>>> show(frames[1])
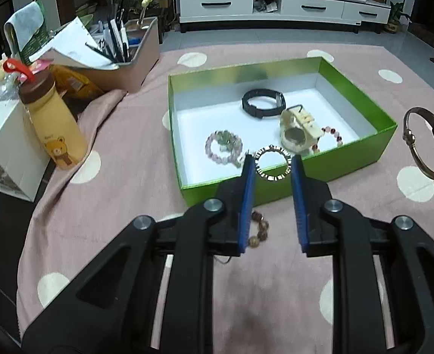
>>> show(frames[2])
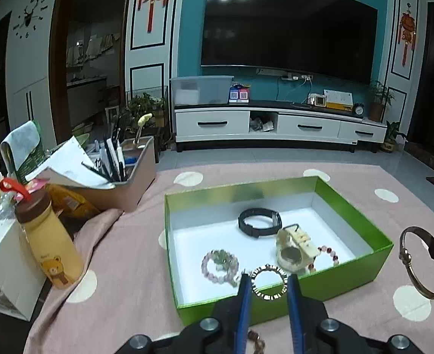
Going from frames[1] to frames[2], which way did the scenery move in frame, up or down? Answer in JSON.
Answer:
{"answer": "down"}
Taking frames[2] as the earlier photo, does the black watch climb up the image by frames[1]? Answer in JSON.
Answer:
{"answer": "yes"}
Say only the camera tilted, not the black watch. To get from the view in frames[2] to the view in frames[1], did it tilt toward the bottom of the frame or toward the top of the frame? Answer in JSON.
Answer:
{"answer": "toward the bottom of the frame"}
